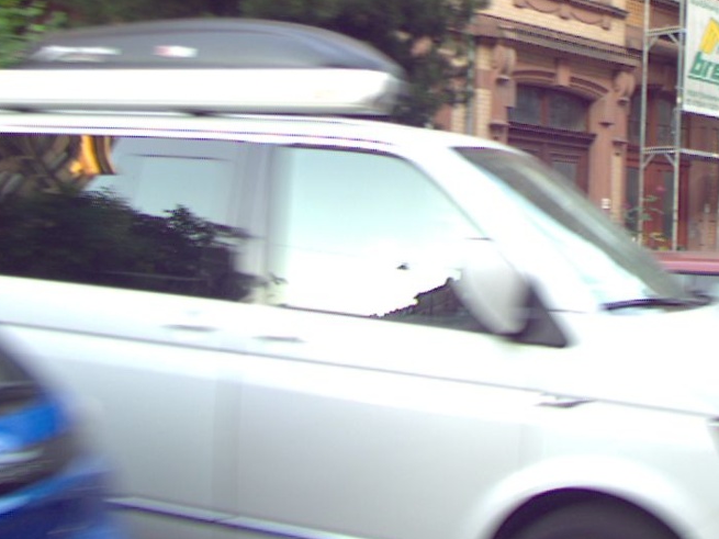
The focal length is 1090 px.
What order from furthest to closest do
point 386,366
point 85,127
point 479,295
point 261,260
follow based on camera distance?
point 85,127
point 261,260
point 386,366
point 479,295

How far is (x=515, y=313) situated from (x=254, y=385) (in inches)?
40.3

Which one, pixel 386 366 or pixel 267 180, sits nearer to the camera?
pixel 386 366

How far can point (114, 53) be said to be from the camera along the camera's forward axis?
15.6ft

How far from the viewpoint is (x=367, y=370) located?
3747 mm

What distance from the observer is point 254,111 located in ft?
14.2

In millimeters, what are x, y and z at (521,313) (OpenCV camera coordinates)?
(516, 133, 3442)

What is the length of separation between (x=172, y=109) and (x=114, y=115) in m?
0.23

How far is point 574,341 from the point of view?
349cm

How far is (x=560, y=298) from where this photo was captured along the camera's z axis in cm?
351

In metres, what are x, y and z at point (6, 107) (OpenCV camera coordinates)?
(-1.48, -0.65, 4.62)

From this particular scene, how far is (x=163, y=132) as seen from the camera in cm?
424

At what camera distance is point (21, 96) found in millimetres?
4506

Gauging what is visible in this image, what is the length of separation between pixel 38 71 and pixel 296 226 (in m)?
1.32

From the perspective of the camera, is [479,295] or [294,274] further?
[294,274]

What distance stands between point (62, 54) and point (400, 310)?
213 centimetres

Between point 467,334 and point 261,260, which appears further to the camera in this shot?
point 261,260

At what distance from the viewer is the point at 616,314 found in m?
3.46

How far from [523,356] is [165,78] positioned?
1.75 metres

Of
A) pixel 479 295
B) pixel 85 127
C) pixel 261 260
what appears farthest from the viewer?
pixel 85 127

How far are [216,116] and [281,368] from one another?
3.22 ft

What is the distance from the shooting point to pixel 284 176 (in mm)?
3952

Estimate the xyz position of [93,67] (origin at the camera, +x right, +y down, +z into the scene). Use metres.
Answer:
(-1.13, -0.83, 4.69)
